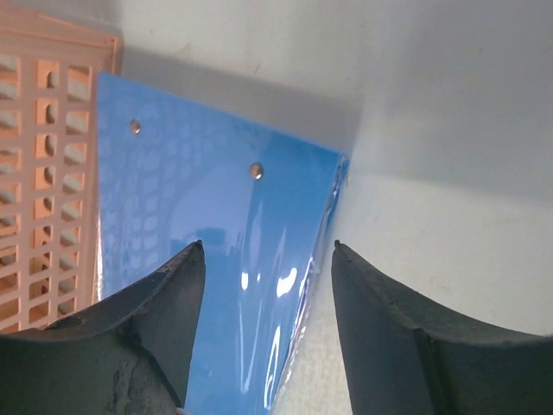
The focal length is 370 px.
Q1. Camera-to-pixel (21, 216) range?
A1. 0.235m

Q2. How far away does pixel (421, 226) sit from the point where this was shot?
A2. 0.168m

Q3. Pixel (248, 131) and pixel (23, 228): which of them is farther from the lens?
A3. pixel (23, 228)

Q4. So which is further, pixel (134, 326) or pixel (117, 54)?
A4. pixel (117, 54)

Q5. Range to pixel (380, 135)?
A5. 0.168m

Q6. What is the Euclidean distance between pixel (134, 326) and pixel (21, 216)?
A6. 0.213m

Q7. What distance separates pixel (380, 135) from pixel (23, 228)?
A7. 0.229m

Q8. Estimate the distance that separates pixel (248, 131) and pixel (117, 54).
A8. 0.115m

